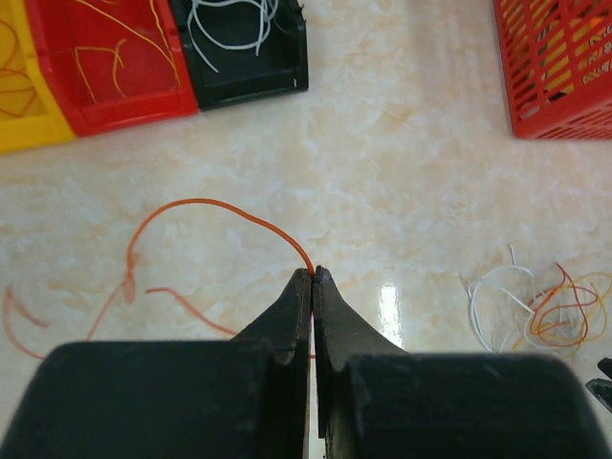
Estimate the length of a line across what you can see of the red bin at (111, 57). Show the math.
Real span ≈ 12.0 cm
Edge pixels: (42, 71), (180, 42)
Apparent span = √((180 − 42)² + (71 − 42)²) = 141 px
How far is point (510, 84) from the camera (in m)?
0.466
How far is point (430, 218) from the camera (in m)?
0.438
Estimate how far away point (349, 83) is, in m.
0.449
